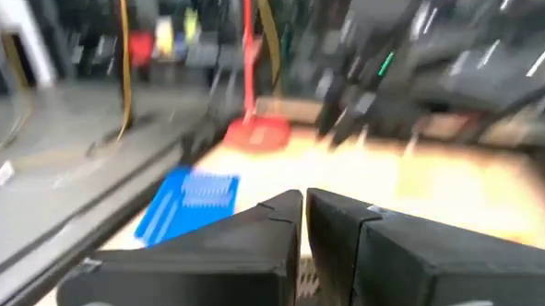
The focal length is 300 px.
Now determine: the spot at (x=78, y=164) or the spot at (x=507, y=158), which is farther from the camera?
the spot at (x=78, y=164)
Estimate the true distance between the spot at (x=507, y=158) and the spot at (x=207, y=57).
roughly 64.6 inches
How much distance separates the camera from the spot at (x=381, y=205)?
roughly 18.6 inches
By what amount is the spot at (x=207, y=57) deeper than the spot at (x=252, y=227)?
roughly 70.1 inches
How much distance separates the camera from the spot at (x=96, y=115)?
roughly 115.1 inches
